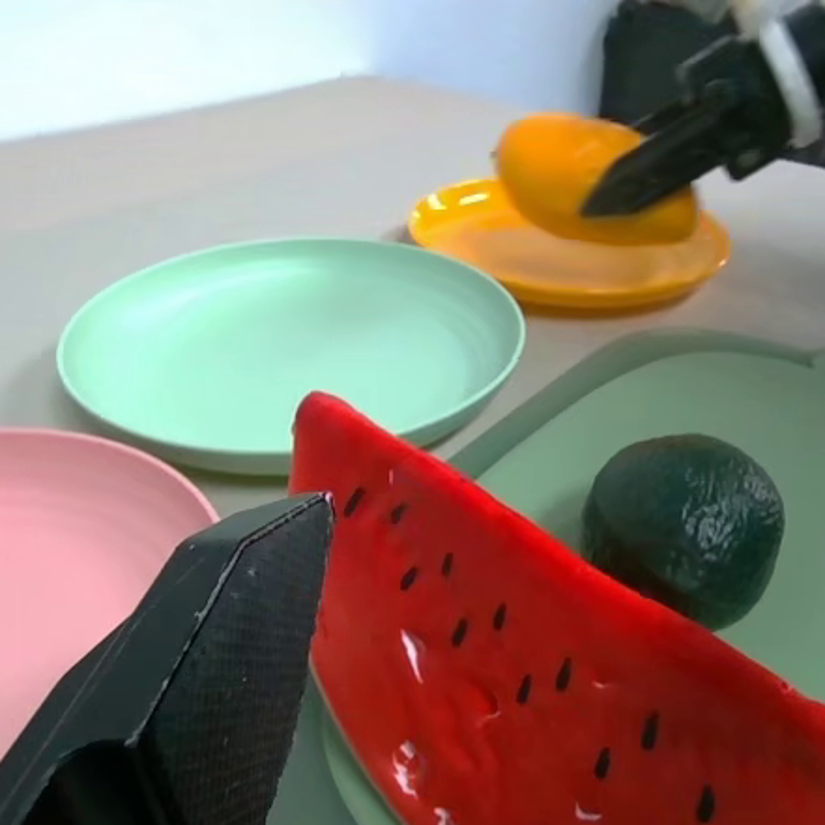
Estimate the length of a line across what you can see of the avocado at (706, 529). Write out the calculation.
Physical span ≈ 5.3 cm
Edges: (599, 474), (774, 564)
Span in pixels = √((774 − 599)² + (564 − 474)²) = 197 px
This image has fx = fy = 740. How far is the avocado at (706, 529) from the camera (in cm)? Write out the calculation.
Distance from the camera = focal length × physical span / span in pixels = 740 × 5.3 / 197 = 19.9 cm
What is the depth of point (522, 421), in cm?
30.4
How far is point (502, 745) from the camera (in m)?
0.141
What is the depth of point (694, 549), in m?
0.189
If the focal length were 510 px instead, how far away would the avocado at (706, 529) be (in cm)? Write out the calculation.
Distance from the camera = focal length × physical span / span in pixels = 510 × 5.3 / 197 = 13.7 cm
